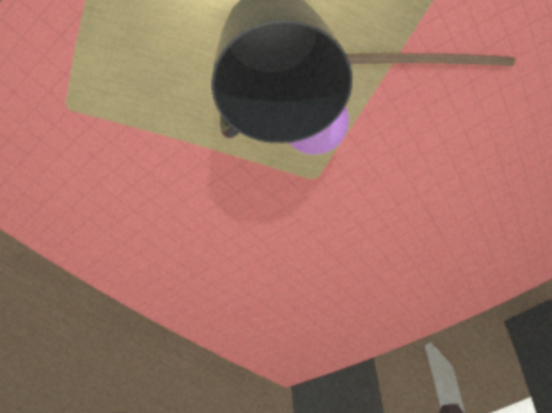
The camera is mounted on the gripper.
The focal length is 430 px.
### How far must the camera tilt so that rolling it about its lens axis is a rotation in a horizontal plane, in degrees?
About 44°

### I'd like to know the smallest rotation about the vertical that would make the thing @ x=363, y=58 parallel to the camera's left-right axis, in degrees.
About 3°

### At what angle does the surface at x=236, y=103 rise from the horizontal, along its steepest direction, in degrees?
About 87°

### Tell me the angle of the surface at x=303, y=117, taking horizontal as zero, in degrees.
About 88°

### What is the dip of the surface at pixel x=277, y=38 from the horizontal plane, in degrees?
About 0°

